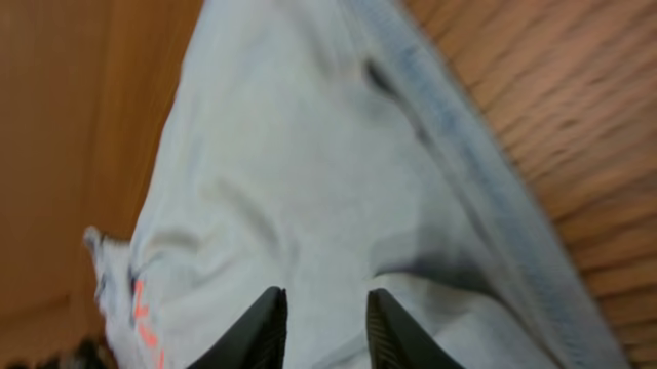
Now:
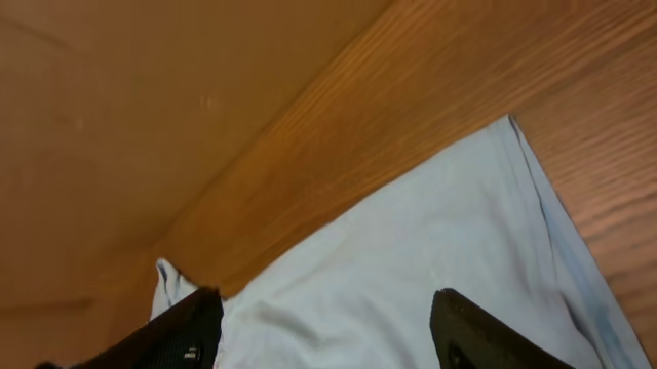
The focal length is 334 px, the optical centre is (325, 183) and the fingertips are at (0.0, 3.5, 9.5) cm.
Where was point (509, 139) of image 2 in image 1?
out of view
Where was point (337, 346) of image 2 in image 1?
[214, 242]
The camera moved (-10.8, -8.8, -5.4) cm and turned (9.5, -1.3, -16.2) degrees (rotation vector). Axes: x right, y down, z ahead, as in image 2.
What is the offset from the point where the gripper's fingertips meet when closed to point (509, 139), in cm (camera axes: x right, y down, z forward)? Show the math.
Match in image 1: out of view, so can't triangulate
Depth by eye ≈ 23.3 cm
Right of the camera ≈ 13.0 cm
Down from the camera ≈ -3.0 cm
Offset = (right, down, depth) - fingertips = (13.0, -3.0, 23.3) - (0.0, 3.5, 9.5) = (13.0, -6.5, 13.8) cm
Between the fingers? no
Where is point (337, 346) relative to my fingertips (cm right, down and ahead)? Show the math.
Match in image 1: (214, 242)
Lens distortion: small
Without the rotation = (214, 242) rotated by (-9.5, 1.3, 16.2) degrees = (198, 266)
Shift in x = 198 - 337 = -139 px
Pixels from centre = 198 - 325 = -127 px
Depth = (focal length * move right - pixels from centre * move ahead) / shift = (334 * (-10.8) - (-127) * (-5.4)) / (-139) = (-3607.2 - 685.8) / (-139) = -4293 / (-139) = 30.9 cm
Right of the camera ≈ 1.1 cm
Down from the camera ≈ 15.3 cm
Offset = (right, down, depth) - fingertips = (1.1, 15.3, 30.9) - (0.0, 3.5, 9.5) = (1.1, 11.8, 21.4) cm
Between the fingers? no
